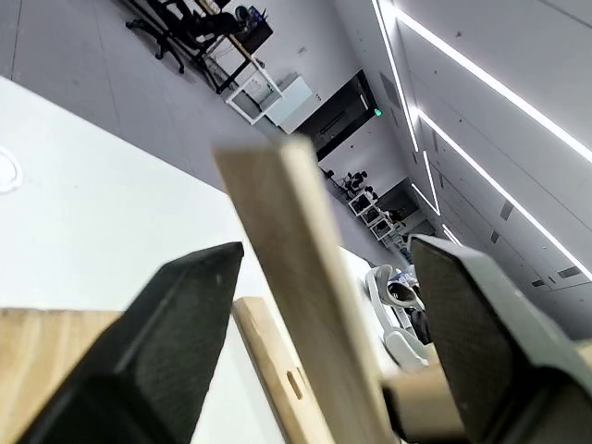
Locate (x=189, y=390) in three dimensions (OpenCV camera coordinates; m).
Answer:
(-0.028, 0.036, 0.065)

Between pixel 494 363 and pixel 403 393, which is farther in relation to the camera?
pixel 403 393

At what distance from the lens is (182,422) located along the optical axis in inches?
2.45

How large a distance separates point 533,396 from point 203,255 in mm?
77

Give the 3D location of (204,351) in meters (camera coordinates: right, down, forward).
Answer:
(-0.027, 0.030, 0.073)

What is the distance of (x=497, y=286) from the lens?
0.062 metres

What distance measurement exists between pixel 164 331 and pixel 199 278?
16 millimetres

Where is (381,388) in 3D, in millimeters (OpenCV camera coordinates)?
(38, 79, 145)

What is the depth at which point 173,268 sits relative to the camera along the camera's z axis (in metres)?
0.068

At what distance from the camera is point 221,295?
0.083 m

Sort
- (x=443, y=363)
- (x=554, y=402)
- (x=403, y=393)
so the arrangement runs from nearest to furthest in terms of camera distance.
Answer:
(x=554, y=402), (x=443, y=363), (x=403, y=393)

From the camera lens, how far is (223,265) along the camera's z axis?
8.4 cm

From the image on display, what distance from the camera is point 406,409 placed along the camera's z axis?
5.77 inches

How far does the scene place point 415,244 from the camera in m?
0.091

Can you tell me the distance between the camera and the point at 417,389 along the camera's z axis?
0.492ft

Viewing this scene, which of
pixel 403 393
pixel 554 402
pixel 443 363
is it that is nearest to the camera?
pixel 554 402

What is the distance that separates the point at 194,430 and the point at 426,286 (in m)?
0.074

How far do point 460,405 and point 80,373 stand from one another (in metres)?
0.083

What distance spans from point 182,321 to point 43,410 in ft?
0.083

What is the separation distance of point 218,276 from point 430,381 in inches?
5.28

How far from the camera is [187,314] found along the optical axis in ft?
0.213

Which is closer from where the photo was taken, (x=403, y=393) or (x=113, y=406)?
(x=113, y=406)

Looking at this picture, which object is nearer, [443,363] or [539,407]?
[539,407]
